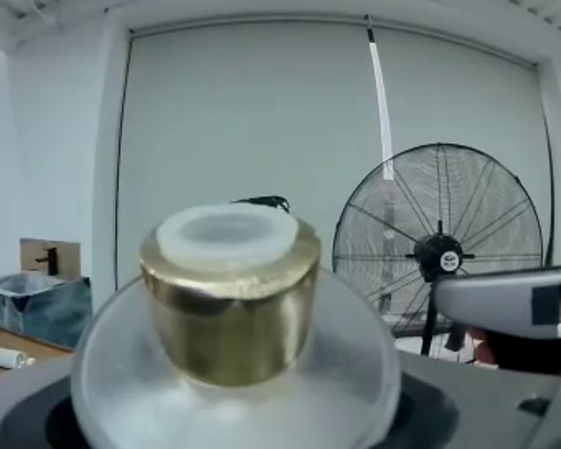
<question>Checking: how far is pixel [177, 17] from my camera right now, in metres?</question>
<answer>1.35 meters.</answer>
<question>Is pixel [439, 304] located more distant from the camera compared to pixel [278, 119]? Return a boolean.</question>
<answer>False</answer>
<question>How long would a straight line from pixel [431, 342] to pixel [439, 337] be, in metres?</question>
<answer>0.86 meters.</answer>
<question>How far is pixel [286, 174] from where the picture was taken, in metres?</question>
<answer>1.46 meters.</answer>
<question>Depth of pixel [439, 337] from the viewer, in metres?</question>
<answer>1.55 meters.</answer>
